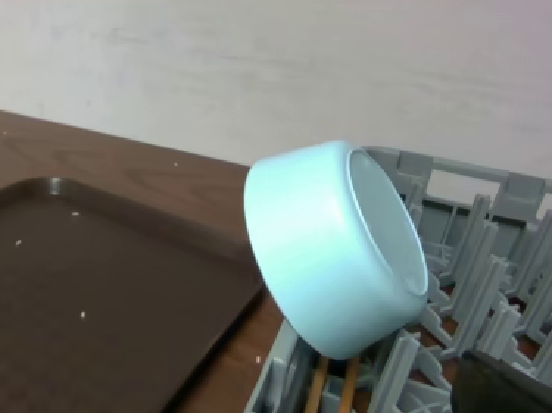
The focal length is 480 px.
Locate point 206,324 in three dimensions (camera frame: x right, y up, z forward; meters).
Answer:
(-0.053, -0.090, 0.359)

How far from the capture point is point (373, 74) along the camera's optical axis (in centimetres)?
56.7

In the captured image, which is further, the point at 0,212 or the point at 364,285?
the point at 0,212

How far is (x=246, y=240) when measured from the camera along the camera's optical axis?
476mm

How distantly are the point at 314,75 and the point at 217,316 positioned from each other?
0.335m

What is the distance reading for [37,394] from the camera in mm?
274

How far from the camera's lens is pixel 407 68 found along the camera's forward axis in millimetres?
556

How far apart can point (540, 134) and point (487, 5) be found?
0.481ft

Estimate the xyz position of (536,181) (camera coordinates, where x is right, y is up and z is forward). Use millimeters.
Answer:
(228, 22, 457)

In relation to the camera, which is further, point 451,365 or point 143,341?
point 143,341

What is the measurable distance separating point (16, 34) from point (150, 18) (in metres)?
0.231

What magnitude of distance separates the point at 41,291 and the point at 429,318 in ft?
0.998

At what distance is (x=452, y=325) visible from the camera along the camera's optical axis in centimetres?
39.8

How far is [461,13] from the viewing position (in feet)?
1.717

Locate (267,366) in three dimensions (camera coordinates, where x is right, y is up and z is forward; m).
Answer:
(-0.004, -0.067, 0.200)

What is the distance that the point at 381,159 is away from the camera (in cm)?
47.3

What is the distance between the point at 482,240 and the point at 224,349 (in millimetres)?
209

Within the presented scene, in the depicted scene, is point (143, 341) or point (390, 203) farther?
point (143, 341)

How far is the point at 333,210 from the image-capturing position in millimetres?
220

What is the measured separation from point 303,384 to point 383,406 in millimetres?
44

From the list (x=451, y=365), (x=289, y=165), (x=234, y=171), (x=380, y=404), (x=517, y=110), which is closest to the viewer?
(x=451, y=365)

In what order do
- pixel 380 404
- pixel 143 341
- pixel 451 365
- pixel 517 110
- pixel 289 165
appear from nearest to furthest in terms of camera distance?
pixel 451 365 < pixel 289 165 < pixel 380 404 < pixel 143 341 < pixel 517 110

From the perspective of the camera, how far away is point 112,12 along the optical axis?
617mm
